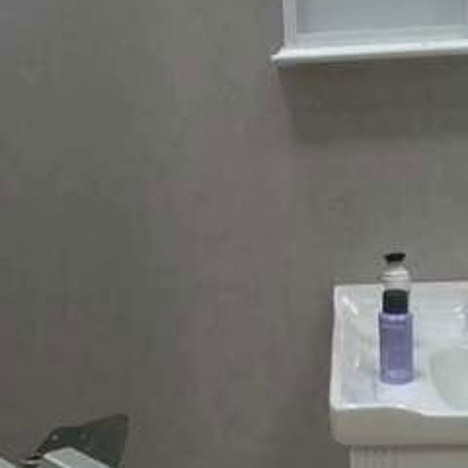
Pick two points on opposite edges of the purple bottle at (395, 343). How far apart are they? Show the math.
True size: about 12.8 cm
Edges: (395, 289), (395, 383)
Size in pixels = 383 - 289 = 94 px
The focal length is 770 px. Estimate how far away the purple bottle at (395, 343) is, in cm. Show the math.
Depth = focal length * true size / size in pixels = 770 * 12.8 / 94 = 104.9 cm
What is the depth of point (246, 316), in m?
1.34
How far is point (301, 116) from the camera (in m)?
1.26
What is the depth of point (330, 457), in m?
1.38
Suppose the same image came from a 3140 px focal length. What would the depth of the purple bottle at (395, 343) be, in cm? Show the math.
Depth = focal length * true size / size in pixels = 3140 * 12.8 / 94 = 427.6 cm
